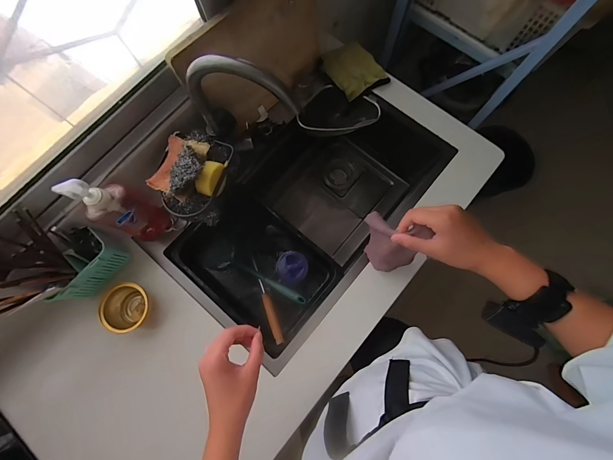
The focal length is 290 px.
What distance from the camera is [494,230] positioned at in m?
1.456

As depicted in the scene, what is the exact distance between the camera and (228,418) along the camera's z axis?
335 millimetres

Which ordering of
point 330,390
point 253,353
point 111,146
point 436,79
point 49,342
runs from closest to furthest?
point 253,353 < point 111,146 < point 330,390 < point 49,342 < point 436,79

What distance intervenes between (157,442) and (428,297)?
0.880 meters

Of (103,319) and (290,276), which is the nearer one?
(103,319)

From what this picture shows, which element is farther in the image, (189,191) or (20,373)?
(20,373)

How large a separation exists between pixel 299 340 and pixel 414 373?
10.17 inches

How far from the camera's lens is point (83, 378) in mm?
709

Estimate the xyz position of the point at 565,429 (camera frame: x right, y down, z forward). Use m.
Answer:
(0.205, 0.158, 0.230)

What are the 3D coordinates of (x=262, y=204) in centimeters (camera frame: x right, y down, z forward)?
(-11.5, -6.7, 76.2)

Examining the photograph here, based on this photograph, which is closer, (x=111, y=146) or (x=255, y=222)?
(x=111, y=146)

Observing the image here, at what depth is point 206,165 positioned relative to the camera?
54.7cm

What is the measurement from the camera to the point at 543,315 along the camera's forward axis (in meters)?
0.356

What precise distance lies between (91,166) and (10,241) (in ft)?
0.573

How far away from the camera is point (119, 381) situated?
0.760 meters

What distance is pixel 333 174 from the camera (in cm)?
97.8

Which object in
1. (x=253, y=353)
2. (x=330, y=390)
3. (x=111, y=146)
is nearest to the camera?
(x=253, y=353)

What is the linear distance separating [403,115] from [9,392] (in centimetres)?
108.1

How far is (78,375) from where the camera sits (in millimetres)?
703

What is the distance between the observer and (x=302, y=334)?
0.624 m

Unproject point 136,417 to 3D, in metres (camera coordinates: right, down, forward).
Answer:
(-0.444, 0.490, 0.760)

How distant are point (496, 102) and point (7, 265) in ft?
3.853

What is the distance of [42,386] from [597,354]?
974mm
